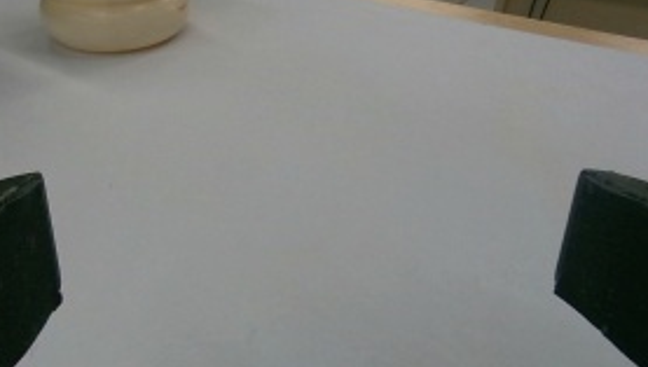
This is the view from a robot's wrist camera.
**Need depth of the surface at <136, 141> from the camera. In mm, please. A rough figure will do.**
The depth is 248 mm.

**I'd like to know the distance between the surface at <136, 141> and the surface at <485, 312>. In mm, please. A rough figure will do.**
roughly 177 mm

**I want to know how far the surface at <73, 125> is from the camera. In mm, please. A rough figure will do.**
Approximately 258 mm.

**Estimate depth: the surface at <47, 281>. In mm, please. A rough figure will do.**
Depth: 82 mm.

**Work out how far the surface at <609, 148> is from the surface at <588, 241>. In mm, please. A rough figure will do.**
I'd say 202 mm.

**Say how much deeper the surface at <485, 312> sits than the surface at <588, 241>. In mm, please. A rough figure will do.**
Depth difference is 85 mm.

